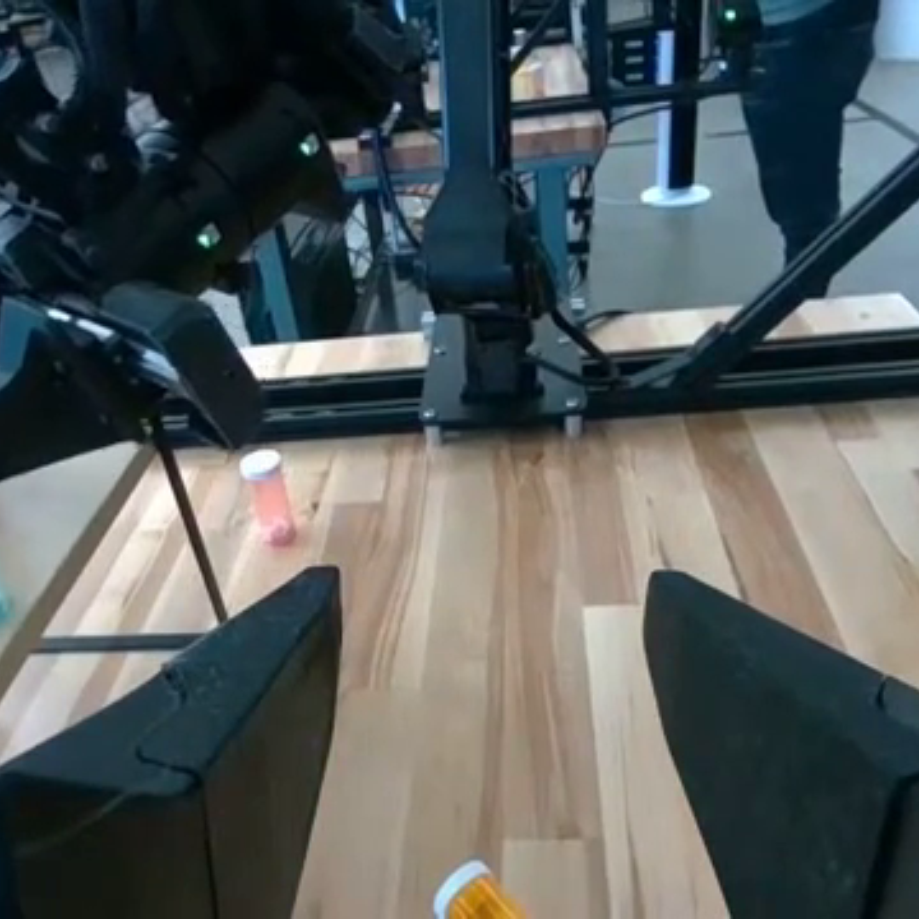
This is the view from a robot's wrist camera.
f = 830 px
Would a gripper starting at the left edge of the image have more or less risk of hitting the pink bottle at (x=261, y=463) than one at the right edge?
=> more
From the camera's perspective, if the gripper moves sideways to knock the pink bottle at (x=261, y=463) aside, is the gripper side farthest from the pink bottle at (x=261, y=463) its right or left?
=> right
